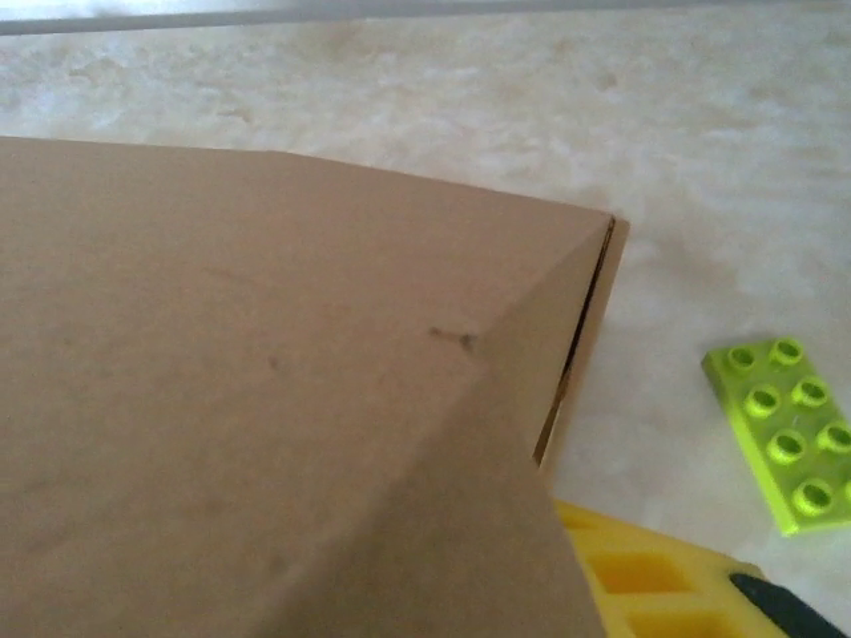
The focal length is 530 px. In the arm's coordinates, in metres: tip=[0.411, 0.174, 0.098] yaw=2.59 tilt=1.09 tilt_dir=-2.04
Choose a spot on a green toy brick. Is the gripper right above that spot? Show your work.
Green toy brick: pixel (785, 432)
Where the gripper would land: (468, 599)
Offset right in the image ≈ 0.104 m
Offset up in the image ≈ 0.043 m
Image right, in the arm's axes = (cos(yaw), sin(yaw)) = (cos(2.59), sin(2.59)) = (-0.852, 0.524)
Image up, in the arm's axes = (-sin(yaw), cos(yaw)) = (-0.524, -0.852)
Move = offset right · image right + offset up · image up = 0.104 · (-0.852, 0.524) + 0.043 · (-0.524, -0.852) = (-0.111, 0.018) m
Target = tip + move = (0.411, 0.174) + (-0.111, 0.018) = (0.300, 0.192) m
Distance to move = √((-0.111)² + 0.018²) = 0.112 m
Lined up (within 0.02 m)? 0.112 ≥ 0.02, so no
